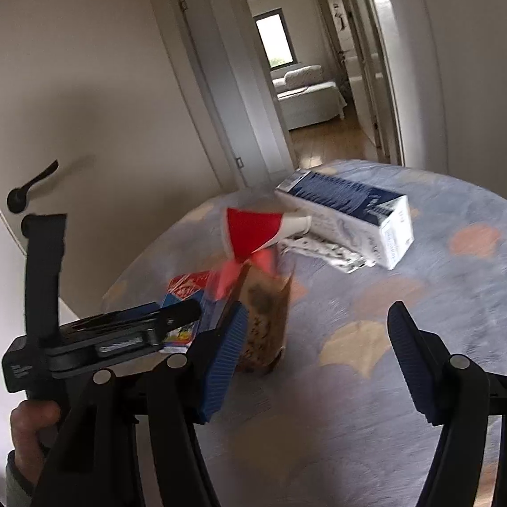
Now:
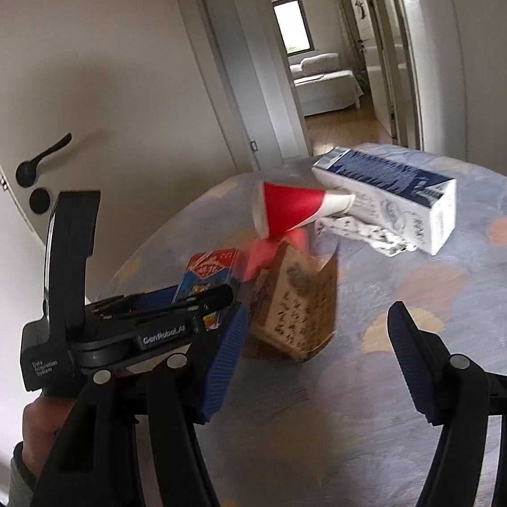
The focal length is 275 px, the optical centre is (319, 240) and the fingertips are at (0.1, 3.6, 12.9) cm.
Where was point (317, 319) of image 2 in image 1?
[275, 335]
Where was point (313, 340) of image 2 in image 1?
[270, 354]
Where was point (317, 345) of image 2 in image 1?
[272, 360]
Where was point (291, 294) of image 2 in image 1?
[251, 313]
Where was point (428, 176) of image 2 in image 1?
[380, 193]
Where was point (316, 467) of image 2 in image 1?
[279, 471]
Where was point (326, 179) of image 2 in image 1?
[288, 201]
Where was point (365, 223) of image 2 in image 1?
[325, 241]
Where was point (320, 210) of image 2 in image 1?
[279, 232]
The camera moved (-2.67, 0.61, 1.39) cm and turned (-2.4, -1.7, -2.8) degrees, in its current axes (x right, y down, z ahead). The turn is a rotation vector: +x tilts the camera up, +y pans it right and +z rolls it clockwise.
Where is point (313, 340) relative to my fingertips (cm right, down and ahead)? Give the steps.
Same point in image 1: (270, 354)
Lens distortion: too large to triangulate
Depth ≈ 15.5 cm
Right of the camera ≈ -0.4 cm
Down from the camera ≈ 5.9 cm
From the fingertips = (right, down, depth) − fingertips = (-0.4, 5.9, 15.5) − (0.1, 3.6, 12.9) = (-0.5, 2.3, 2.6) cm
Between the fingers? no
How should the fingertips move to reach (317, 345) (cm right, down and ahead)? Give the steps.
Same point in image 1: (272, 360)
Lens distortion: too large to triangulate
Depth ≈ 15.0 cm
Right of the camera ≈ -0.1 cm
Down from the camera ≈ 6.1 cm
From the fingertips = (right, down, depth) − fingertips = (-0.1, 6.1, 15.0) − (0.1, 3.6, 12.9) = (-0.2, 2.5, 2.1) cm
Between the fingers? no
